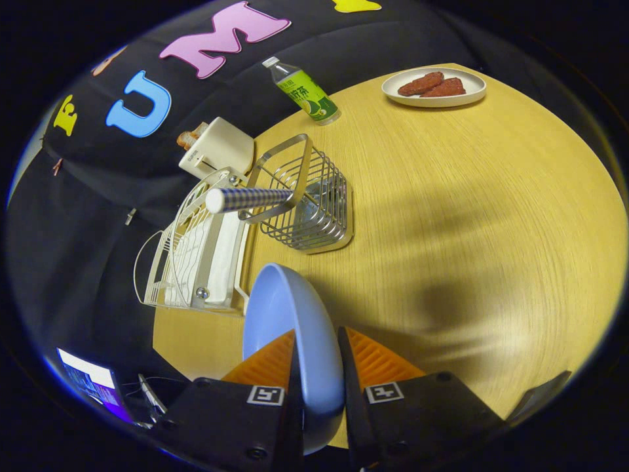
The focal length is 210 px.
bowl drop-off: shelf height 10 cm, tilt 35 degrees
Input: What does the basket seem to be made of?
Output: Metal wire
Input: How far off is the cream toaster near (217, 149) from whoever took this picture (meters)? Tell me briefly.
Output: Roughly 0.397 meters.
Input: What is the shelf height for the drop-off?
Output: 10 cm
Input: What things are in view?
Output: A blue bowl held by a gripper, a wire basket, a white rack, a toaster, a bottle with a green label, and a white plate of brown food are in view.
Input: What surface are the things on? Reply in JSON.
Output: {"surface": "light wooden table"}
